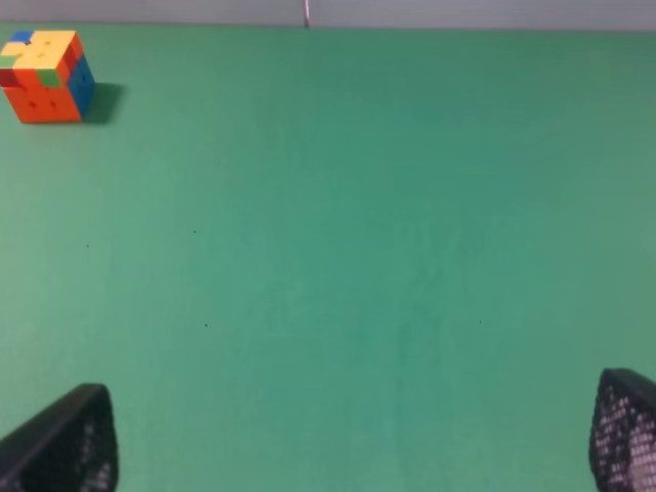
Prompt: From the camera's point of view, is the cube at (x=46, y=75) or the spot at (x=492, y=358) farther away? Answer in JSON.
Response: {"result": "cube at (x=46, y=75)"}

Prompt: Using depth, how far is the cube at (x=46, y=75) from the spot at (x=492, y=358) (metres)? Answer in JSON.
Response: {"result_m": 0.419}

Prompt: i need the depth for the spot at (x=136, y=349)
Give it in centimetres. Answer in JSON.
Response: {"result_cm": 39.9}

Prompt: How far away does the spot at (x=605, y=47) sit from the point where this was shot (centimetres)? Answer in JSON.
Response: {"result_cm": 61.8}

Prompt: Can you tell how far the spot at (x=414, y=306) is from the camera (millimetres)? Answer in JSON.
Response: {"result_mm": 416}

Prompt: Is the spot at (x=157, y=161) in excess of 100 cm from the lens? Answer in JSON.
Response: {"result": false}

